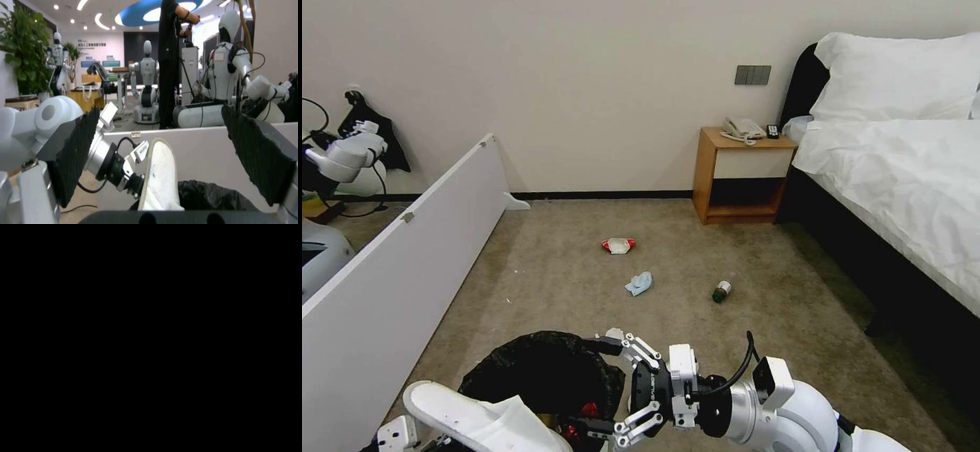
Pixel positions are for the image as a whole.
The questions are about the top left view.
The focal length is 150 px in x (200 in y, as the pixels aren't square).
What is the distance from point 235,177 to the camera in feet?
2.734

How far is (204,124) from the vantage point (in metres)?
1.374

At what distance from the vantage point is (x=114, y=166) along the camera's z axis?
357 millimetres

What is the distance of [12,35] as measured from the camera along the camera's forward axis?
266.2 cm

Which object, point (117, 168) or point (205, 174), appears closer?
point (117, 168)

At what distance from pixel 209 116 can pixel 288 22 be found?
3.620 ft

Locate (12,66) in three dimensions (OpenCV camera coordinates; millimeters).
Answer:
(-2420, -608, 2659)

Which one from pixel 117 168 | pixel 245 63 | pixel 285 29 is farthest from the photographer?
pixel 285 29

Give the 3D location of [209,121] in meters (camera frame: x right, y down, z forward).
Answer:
(0.535, 0.061, 1.360)

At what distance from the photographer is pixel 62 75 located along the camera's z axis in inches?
129.76

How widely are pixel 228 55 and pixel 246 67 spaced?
0.214 meters

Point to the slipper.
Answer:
(161,174)

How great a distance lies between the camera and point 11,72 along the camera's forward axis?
2648mm

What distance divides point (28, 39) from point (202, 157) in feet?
11.286

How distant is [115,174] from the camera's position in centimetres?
35.7

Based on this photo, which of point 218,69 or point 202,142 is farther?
point 218,69

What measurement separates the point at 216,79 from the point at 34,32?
3448 mm

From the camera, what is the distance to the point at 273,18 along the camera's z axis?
1.656 metres
